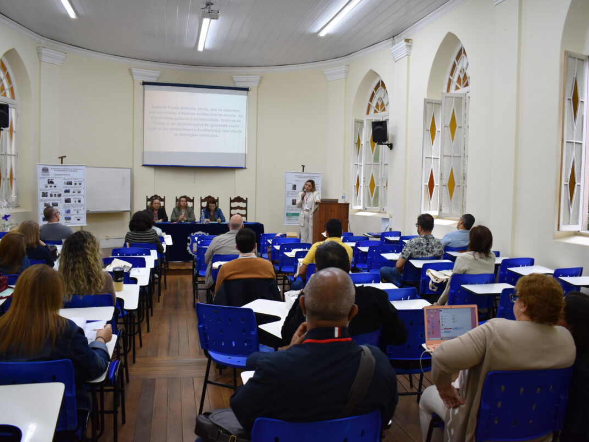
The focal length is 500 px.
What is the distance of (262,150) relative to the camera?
11907 millimetres

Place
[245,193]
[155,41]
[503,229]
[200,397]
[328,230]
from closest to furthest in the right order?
[200,397], [328,230], [503,229], [155,41], [245,193]

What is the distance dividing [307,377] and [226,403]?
6.99 ft

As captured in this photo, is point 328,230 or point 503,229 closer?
point 328,230

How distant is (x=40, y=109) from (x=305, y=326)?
32.6 ft

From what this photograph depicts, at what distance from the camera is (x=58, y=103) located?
1051 centimetres

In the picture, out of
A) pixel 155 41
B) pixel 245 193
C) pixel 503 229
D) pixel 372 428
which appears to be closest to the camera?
pixel 372 428

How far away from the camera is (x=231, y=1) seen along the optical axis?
7782mm

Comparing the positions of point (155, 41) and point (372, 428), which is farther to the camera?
point (155, 41)

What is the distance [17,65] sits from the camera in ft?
30.8

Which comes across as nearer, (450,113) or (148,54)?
(450,113)

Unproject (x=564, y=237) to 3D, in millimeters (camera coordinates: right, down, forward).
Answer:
(3076, 185, 5725)

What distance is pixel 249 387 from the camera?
1.60 m

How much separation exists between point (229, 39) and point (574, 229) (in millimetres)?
7017

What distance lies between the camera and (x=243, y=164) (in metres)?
11.8

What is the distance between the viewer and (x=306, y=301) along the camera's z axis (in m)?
1.74

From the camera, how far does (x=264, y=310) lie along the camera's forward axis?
3234mm

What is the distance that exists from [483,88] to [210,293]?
4.75 m

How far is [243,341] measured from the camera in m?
3.01

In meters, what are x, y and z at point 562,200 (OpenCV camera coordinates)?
(3.06, -0.23, 5.75)

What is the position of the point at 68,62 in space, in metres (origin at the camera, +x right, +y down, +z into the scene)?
(-4.74, -3.33, 10.57)

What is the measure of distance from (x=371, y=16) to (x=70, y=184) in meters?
6.39

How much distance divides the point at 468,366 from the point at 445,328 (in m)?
0.55
